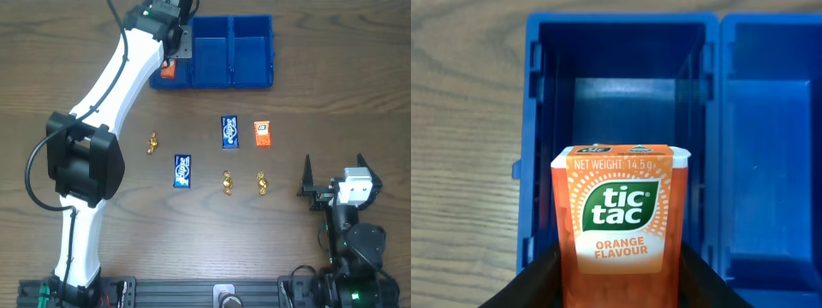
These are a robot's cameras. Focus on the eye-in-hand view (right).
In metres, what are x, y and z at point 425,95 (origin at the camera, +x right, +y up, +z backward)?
(-0.160, 0.049, -0.230)

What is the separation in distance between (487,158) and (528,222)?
113mm

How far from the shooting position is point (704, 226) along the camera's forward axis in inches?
5.14

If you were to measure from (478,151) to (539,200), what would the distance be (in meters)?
0.11

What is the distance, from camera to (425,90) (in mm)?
230

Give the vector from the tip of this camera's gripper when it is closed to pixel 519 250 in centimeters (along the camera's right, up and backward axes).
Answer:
(-4.7, -1.1, -3.8)

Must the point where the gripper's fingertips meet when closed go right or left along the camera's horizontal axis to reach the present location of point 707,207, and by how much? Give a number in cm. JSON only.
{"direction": "right", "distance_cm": 4.3}

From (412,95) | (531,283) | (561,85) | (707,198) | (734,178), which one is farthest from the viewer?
(412,95)

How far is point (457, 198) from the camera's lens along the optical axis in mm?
223

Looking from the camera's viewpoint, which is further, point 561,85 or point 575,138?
point 575,138

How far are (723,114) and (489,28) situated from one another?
20.5cm

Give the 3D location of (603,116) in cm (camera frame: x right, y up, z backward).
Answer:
(-1.0, 3.0, -21.7)

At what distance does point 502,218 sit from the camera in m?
0.22

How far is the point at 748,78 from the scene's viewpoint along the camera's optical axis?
8.24 inches

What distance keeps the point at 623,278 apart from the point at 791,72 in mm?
195

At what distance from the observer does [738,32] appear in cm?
14.6

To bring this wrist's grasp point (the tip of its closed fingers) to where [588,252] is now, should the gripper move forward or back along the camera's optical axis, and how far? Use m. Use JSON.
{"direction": "back", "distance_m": 0.021}

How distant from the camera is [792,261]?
20.3cm

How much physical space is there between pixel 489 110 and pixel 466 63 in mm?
45

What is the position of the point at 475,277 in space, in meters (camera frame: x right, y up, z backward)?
(-0.112, -0.099, -0.218)

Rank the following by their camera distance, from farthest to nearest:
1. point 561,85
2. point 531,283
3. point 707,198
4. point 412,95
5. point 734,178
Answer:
point 412,95 → point 734,178 → point 561,85 → point 707,198 → point 531,283

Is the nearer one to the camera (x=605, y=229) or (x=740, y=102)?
(x=605, y=229)

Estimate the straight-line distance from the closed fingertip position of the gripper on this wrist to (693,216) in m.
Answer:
0.07

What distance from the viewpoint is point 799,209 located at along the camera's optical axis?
207 millimetres

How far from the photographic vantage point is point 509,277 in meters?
0.22

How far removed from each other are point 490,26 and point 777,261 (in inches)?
11.57

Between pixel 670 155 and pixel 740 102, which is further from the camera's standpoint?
pixel 740 102
